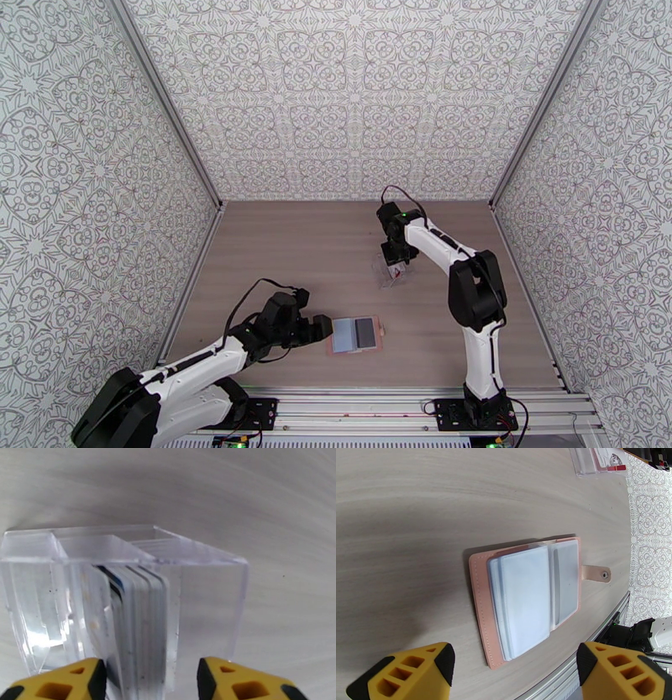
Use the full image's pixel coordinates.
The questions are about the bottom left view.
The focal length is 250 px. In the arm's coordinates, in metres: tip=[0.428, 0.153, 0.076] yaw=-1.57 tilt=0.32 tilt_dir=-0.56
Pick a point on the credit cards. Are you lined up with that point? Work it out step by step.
Credit cards: pixel (140, 617)
Where the gripper would land: (162, 670)
Gap right in the picture ≈ -0.009 m
Gap up in the picture ≈ 0.032 m
Picture right, in the arm's axes = (cos(yaw), sin(yaw)) = (cos(-1.57), sin(-1.57)) = (0.001, -1.000)
Picture up, in the arm's axes = (-sin(yaw), cos(yaw)) = (1.000, 0.001)
Move = gap right * picture right + gap up * picture up = -0.009 * (0.001, -1.000) + 0.032 * (1.000, 0.001) = (0.032, 0.009) m
Goal = tip + move = (0.428, 0.153) + (0.032, 0.009) = (0.460, 0.162) m
Length of the move = sqrt(0.032^2 + 0.009^2) = 0.033 m
Lined up (within 0.02 m)? 0.033 >= 0.02, so no
